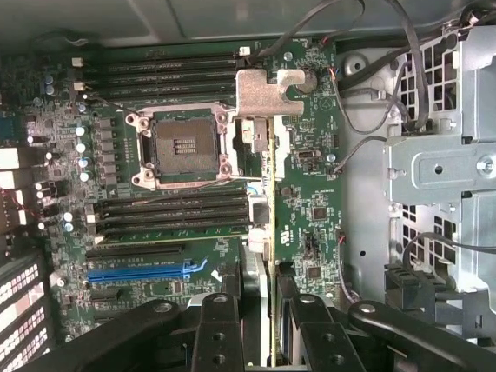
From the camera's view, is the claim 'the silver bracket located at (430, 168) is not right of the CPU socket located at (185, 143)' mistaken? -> yes
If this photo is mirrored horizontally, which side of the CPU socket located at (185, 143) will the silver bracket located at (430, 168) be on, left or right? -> left
